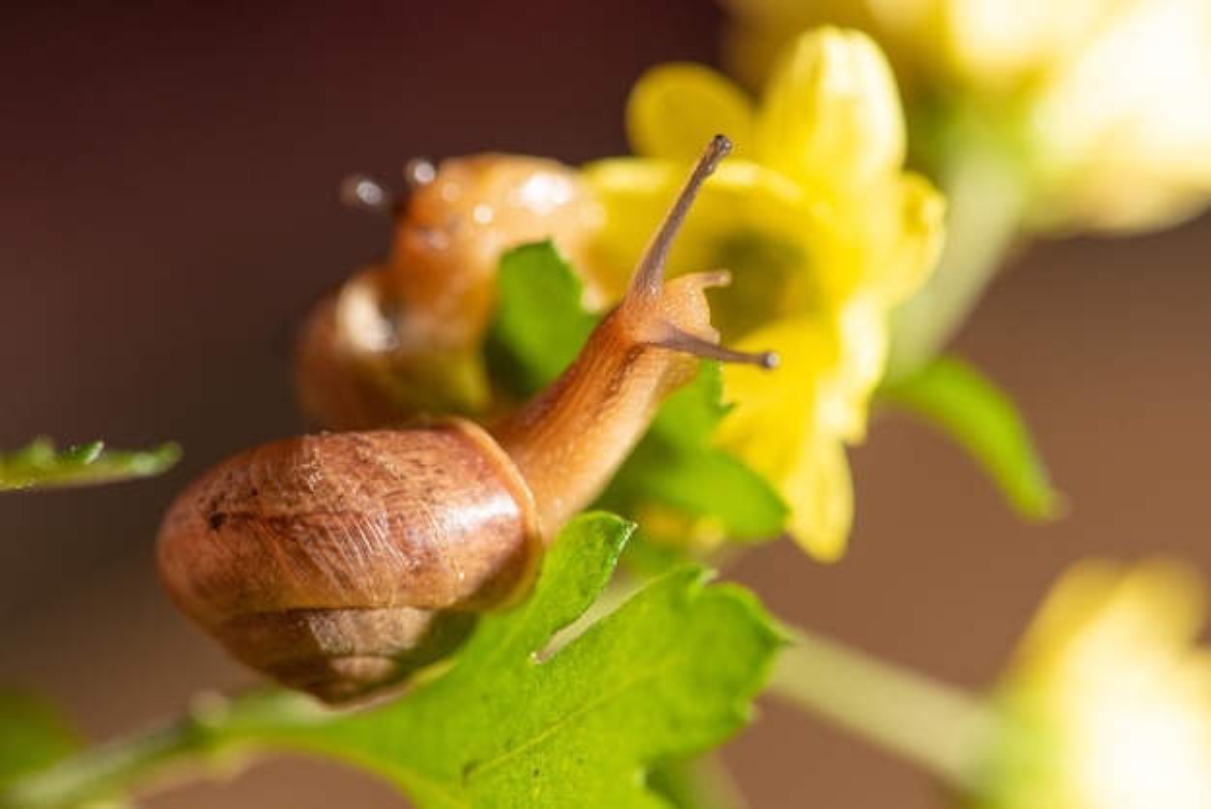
Estimate, in the real 3D scene, the distance from the green leaf at column 676, row 428 to the spot at pixel column 577, row 227.
0.011 m
Estimate, in the real 3D scene, the distance from the yellow flower at column 788, row 246 to the spot at pixel column 395, row 539.
0.026 m
Estimate, in the real 3D scene, the distance from the spot at pixel column 403, row 322 to the spot at pixel column 298, row 542.
0.016 m
what is distance of the green leaf at column 676, row 428 to the camera
0.086 m
